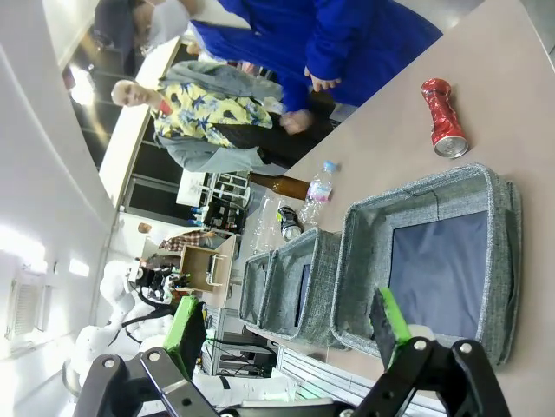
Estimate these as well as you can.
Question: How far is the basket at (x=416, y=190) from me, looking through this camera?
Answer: Depth: 39.6 centimeters.

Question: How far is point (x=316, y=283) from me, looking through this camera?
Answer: Depth: 55.0 centimeters.

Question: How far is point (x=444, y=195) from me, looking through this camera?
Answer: Depth: 39.3 centimeters.

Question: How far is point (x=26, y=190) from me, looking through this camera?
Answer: Depth: 213.0 centimeters.

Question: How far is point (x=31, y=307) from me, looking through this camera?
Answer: Depth: 231.9 centimeters.

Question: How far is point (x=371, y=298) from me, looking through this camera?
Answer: Depth: 51.7 centimeters.

